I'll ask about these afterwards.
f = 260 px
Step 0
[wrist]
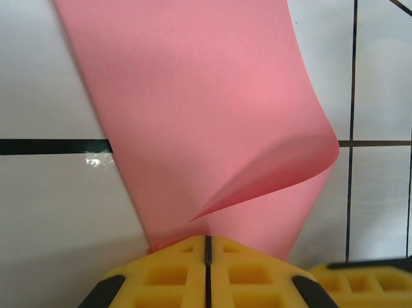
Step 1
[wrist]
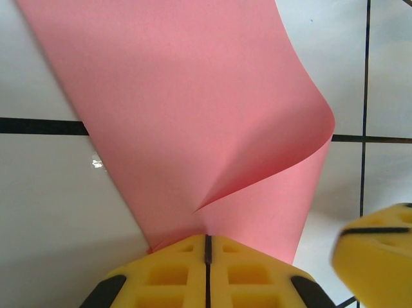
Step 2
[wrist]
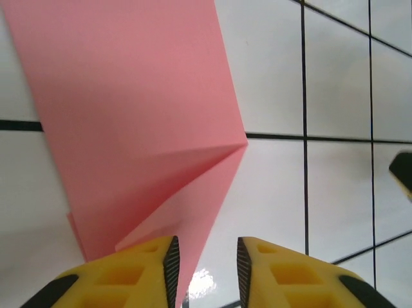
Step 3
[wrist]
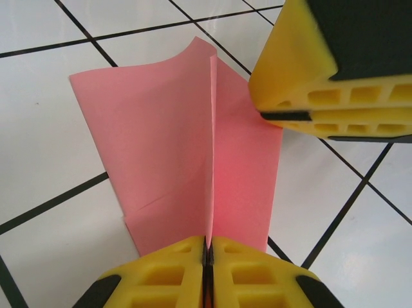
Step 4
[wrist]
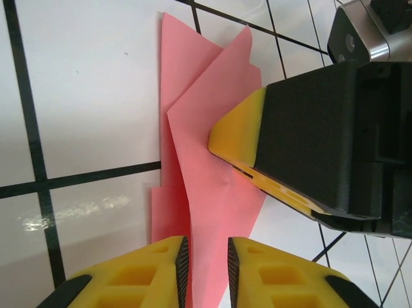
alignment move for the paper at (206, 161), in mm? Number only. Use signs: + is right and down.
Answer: -1, -4
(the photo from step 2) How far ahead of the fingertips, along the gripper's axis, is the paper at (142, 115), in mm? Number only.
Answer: 48
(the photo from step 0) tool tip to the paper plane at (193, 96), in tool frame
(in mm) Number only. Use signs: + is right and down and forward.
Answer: -6, -51, +23
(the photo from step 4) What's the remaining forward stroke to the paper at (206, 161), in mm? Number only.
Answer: 62
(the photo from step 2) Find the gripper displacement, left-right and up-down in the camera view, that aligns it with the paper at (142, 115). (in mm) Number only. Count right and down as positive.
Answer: -31, -35
